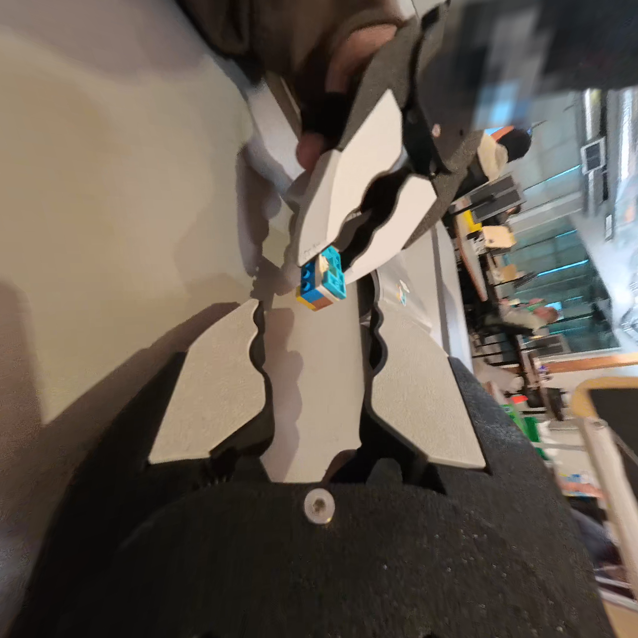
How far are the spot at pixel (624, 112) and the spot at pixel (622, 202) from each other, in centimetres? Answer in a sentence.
A string stretched from the spot at pixel (624, 112) to the spot at pixel (622, 202) would measure 139.3 cm.

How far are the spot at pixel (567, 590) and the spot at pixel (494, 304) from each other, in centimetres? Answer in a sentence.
A string stretched from the spot at pixel (567, 590) to the spot at pixel (494, 304) would measure 411.9 cm.

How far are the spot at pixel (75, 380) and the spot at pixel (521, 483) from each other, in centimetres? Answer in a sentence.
A string stretched from the spot at pixel (75, 380) to the spot at pixel (521, 483) would measure 13.6 cm.

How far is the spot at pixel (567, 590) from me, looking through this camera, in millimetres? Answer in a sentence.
Relative to the camera, the spot at pixel (567, 590) sits at a depth of 44 mm.

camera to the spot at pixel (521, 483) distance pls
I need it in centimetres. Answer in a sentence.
Along the camera's viewing axis, the spot at pixel (521, 483) is 5.8 cm out.

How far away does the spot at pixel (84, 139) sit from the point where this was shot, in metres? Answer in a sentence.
The spot at pixel (84, 139) appears at a camera distance of 0.116 m.

